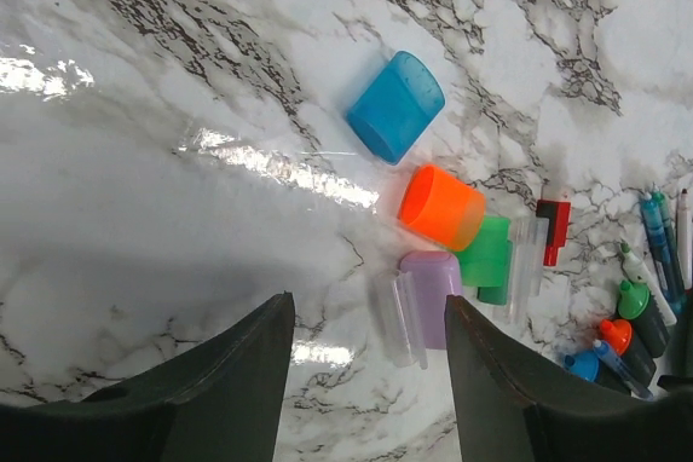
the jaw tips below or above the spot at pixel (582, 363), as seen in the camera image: above
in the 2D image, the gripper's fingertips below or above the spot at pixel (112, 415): above
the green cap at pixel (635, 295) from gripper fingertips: 8.8 in
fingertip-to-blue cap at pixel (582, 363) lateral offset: 4.7 in right
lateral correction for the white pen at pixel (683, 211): 8.7 in right
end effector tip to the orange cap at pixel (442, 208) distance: 2.1 in
